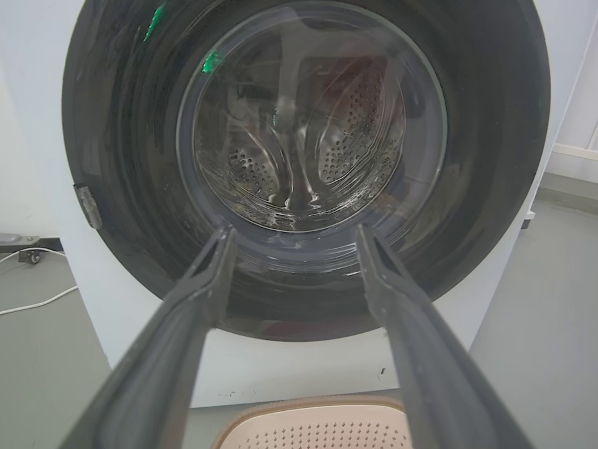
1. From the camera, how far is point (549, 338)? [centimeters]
That's 73 cm.
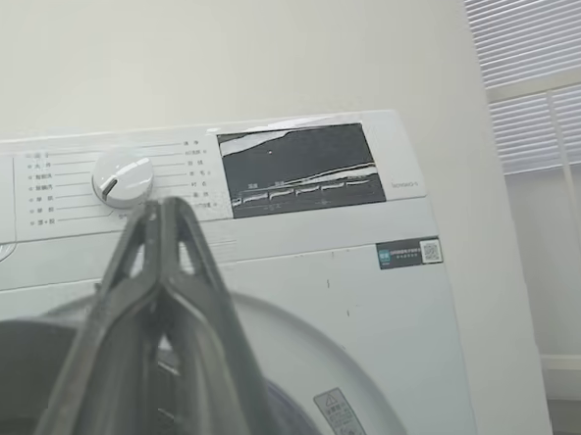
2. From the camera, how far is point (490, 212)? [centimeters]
That's 134 cm.
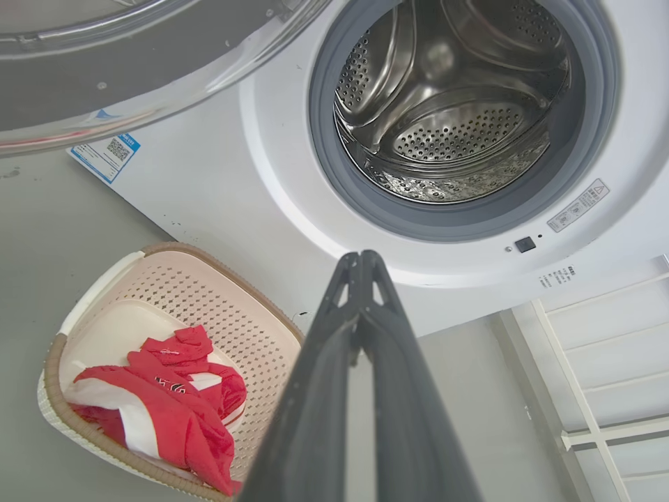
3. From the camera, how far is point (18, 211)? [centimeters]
That's 48 cm.
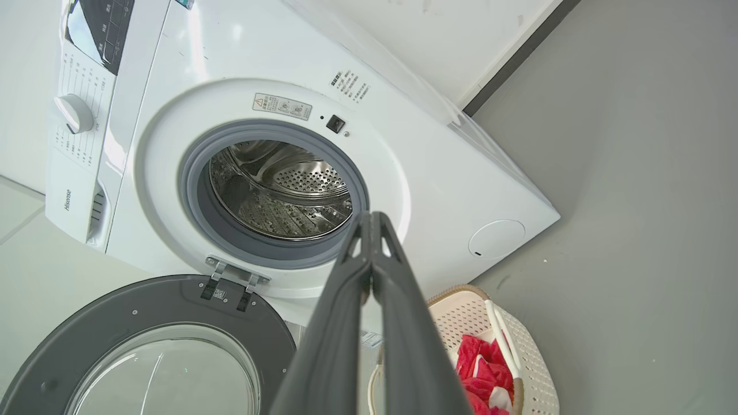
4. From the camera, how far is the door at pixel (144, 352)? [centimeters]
That's 48 cm.
